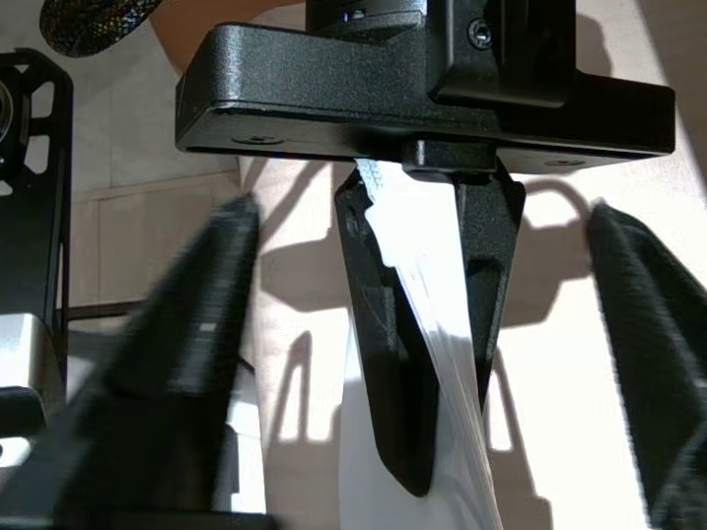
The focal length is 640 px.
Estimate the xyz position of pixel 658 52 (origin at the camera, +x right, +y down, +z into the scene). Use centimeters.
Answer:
(15.6, -10.9, 31.4)

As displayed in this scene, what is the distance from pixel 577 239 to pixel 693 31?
13.8 centimetres

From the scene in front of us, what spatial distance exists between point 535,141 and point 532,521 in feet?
0.546

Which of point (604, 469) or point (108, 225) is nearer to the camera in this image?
point (604, 469)

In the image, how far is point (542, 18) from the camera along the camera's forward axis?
0.126m

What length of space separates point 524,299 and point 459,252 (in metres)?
0.146

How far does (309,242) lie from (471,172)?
0.157 meters

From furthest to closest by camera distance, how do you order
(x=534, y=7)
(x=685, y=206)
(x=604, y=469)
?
(x=685, y=206) > (x=604, y=469) > (x=534, y=7)

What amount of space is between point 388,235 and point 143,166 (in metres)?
1.197

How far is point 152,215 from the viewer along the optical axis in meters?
1.210

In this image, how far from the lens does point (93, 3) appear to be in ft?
0.404

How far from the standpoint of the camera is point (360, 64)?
125mm

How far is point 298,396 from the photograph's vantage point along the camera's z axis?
0.271m

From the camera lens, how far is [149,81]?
1326mm

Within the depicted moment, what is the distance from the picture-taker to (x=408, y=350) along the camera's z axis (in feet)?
0.489

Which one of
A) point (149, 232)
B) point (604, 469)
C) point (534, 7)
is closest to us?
point (534, 7)

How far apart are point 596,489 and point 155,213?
3.559 feet

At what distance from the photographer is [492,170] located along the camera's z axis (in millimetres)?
143

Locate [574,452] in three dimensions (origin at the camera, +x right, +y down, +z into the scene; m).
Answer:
(0.089, 0.075, 0.256)

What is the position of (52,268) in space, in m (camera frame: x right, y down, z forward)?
(-0.225, 0.002, 0.484)

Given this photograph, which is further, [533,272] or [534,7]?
[533,272]

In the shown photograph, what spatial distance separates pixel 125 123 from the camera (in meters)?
1.296

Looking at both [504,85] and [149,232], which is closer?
[504,85]
